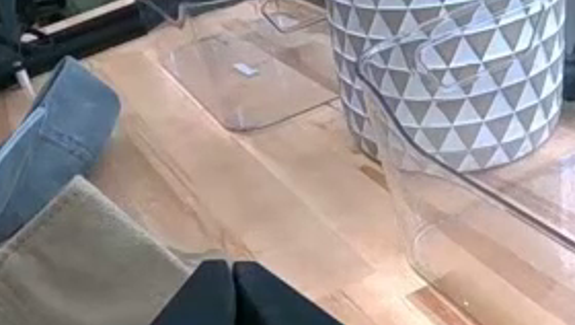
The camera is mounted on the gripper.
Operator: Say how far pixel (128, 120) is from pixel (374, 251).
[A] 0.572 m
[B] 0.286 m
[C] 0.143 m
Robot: [B] 0.286 m
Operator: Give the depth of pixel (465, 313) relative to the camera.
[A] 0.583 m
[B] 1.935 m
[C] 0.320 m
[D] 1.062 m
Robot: [C] 0.320 m
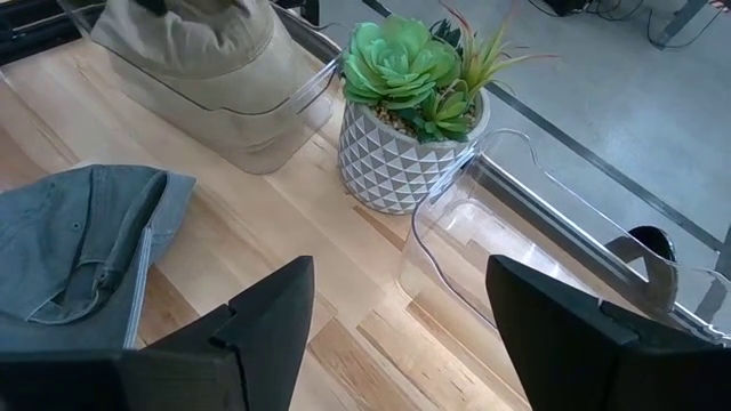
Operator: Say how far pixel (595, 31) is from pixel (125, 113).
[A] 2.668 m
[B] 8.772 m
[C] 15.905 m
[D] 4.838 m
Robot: [A] 2.668 m
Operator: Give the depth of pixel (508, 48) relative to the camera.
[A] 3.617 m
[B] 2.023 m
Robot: [B] 2.023 m
